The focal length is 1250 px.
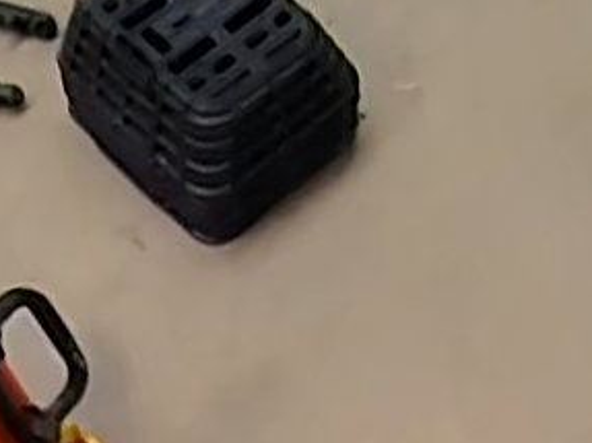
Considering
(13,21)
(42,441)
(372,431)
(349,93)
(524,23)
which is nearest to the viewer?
(42,441)

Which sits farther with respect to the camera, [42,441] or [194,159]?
[194,159]

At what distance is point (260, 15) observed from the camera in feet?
4.78

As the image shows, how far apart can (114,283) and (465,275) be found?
424 millimetres

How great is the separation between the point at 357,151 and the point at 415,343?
10.43 inches

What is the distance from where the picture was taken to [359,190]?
158.7cm

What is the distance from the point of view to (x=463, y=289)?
1.53 metres

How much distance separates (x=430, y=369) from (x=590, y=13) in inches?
35.03

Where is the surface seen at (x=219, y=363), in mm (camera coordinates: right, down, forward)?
(-88, 164, 1439)

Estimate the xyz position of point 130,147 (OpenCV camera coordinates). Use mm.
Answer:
(-200, -90, 1512)

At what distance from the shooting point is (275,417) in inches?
55.49

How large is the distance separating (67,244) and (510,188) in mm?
577

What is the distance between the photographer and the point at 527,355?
1477mm

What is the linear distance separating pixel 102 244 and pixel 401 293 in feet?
1.21

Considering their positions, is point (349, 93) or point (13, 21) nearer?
point (349, 93)

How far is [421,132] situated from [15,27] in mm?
570

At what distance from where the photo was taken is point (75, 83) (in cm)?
154.7

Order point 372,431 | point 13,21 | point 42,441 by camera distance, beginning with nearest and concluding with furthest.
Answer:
point 42,441 → point 372,431 → point 13,21

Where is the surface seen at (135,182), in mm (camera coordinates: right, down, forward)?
(-201, -49, 1557)

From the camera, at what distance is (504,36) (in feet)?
6.90

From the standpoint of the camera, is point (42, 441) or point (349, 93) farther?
point (349, 93)

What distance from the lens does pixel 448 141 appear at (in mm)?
1663

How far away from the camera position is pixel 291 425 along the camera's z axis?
1.40m
